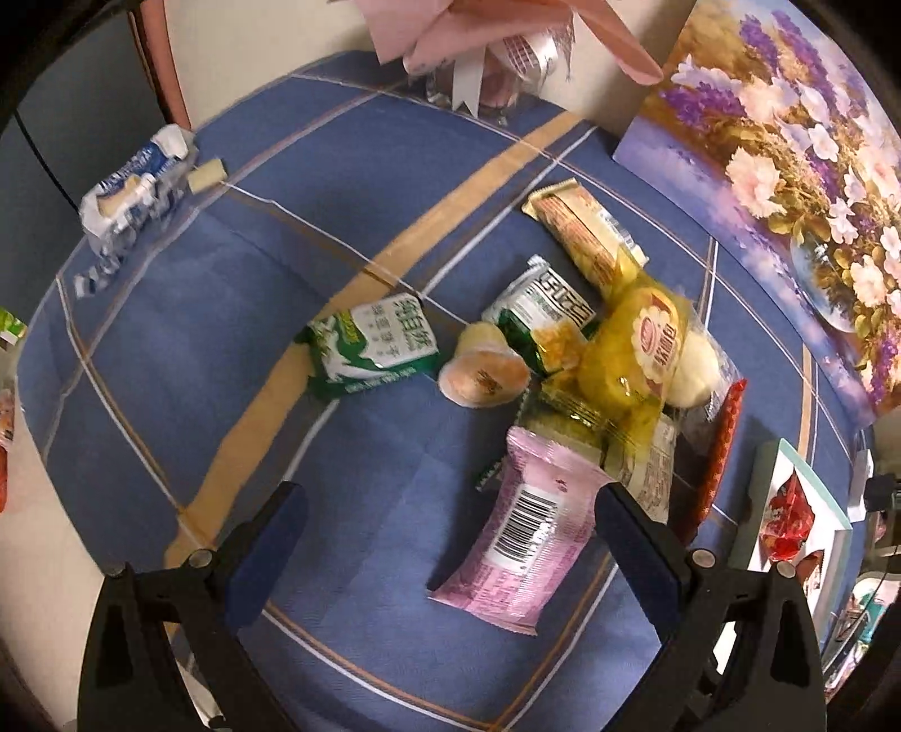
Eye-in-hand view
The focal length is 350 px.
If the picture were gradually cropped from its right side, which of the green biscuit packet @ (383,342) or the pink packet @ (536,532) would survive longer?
the green biscuit packet
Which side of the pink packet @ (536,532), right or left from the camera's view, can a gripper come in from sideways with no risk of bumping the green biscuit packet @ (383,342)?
right
